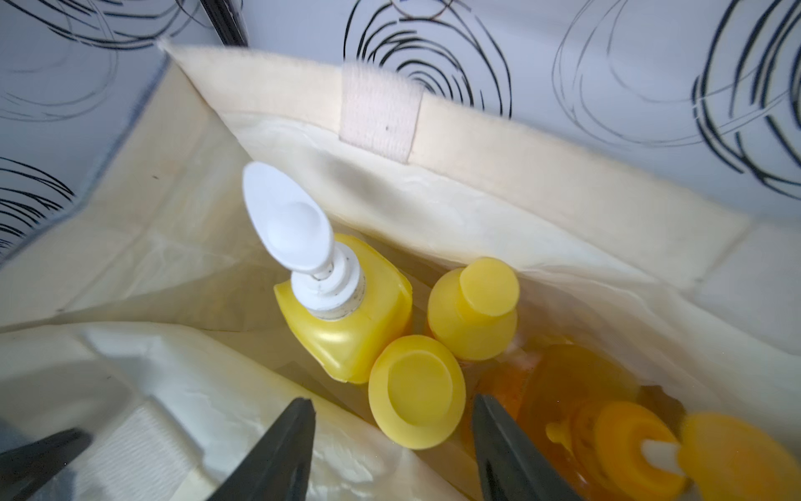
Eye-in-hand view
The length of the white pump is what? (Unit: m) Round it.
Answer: 0.08 metres
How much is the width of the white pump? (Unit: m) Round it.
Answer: 0.02 metres
